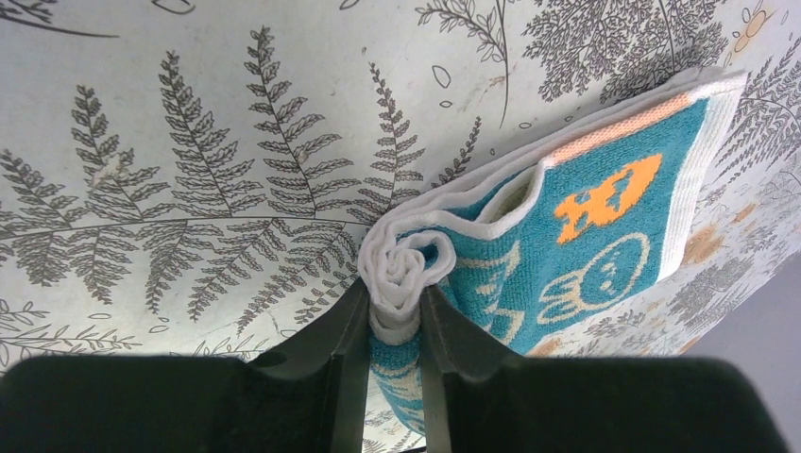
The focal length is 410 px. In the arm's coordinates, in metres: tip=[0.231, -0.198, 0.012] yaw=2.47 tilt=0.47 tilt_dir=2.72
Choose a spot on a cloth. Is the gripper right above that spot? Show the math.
Cloth: pixel (546, 240)
Where the gripper would land: (382, 262)
Gap right in the picture ≈ 0.068 m
Gap up in the picture ≈ -0.003 m
Picture right, in the arm's axes = (cos(yaw), sin(yaw)) = (cos(2.47), sin(2.47)) = (-0.783, 0.622)
Picture up, in the arm's axes = (-sin(yaw), cos(yaw)) = (-0.622, -0.783)
Move = gap right * picture right + gap up * picture up = 0.068 * (-0.783, 0.622) + (-0.003) * (-0.622, -0.783) = (-0.051, 0.045) m
Target = tip + move = (0.231, -0.198) + (-0.051, 0.045) = (0.180, -0.153) m
Length of the move = sqrt((-0.051)^2 + 0.045^2) = 0.068 m
Lined up (within 0.02 m)? 0.068 >= 0.02, so no
